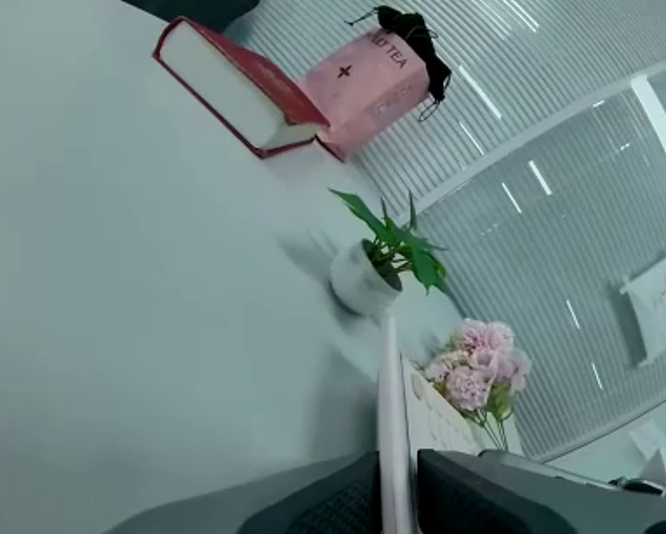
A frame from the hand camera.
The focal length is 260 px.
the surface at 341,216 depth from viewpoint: 382 millimetres.
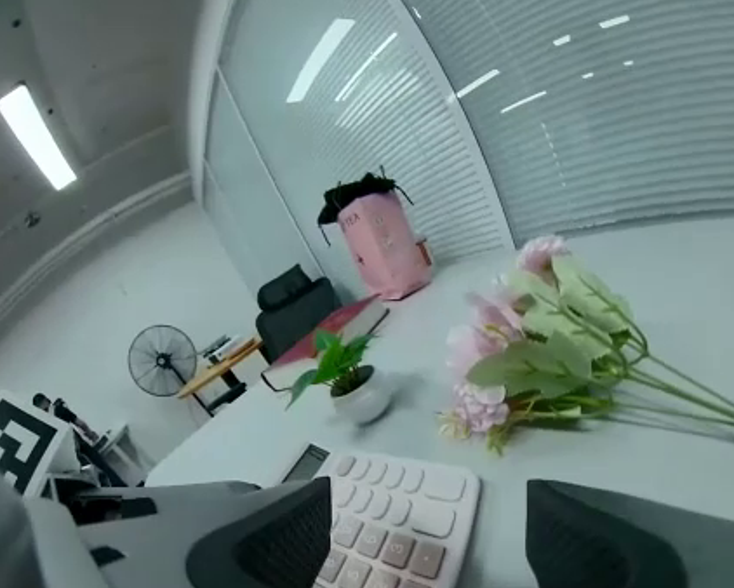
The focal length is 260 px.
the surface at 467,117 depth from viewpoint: 603 millimetres.
